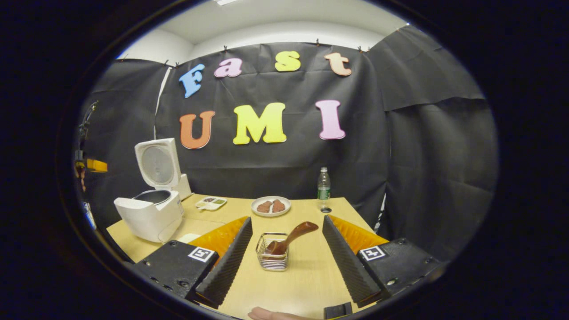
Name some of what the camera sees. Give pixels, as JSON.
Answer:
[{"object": "tilted wooden spoon", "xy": [291, 237]}, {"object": "wire chopstick holder", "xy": [272, 257]}]

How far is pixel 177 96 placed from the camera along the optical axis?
2.651ft

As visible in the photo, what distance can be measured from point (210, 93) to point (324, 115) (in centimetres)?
83.2

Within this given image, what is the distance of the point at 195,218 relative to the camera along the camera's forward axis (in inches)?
19.91

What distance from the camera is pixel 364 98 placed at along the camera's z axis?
796 millimetres

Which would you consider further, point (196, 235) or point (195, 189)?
point (195, 189)

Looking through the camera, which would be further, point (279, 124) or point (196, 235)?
point (279, 124)

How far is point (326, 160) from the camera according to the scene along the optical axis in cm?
84.2

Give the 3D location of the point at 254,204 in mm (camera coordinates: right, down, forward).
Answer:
(-154, 262, 692)

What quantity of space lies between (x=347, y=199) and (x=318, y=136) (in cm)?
51.5

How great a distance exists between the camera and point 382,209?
0.852 metres

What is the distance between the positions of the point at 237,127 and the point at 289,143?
0.358m

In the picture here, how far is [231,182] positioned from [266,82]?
2.721ft

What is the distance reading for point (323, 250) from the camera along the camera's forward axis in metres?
0.337

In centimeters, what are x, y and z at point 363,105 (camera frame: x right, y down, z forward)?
(54.0, -42.9, 80.2)

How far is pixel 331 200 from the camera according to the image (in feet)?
2.369

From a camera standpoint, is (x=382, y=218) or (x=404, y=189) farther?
(x=382, y=218)

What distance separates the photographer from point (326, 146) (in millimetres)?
835
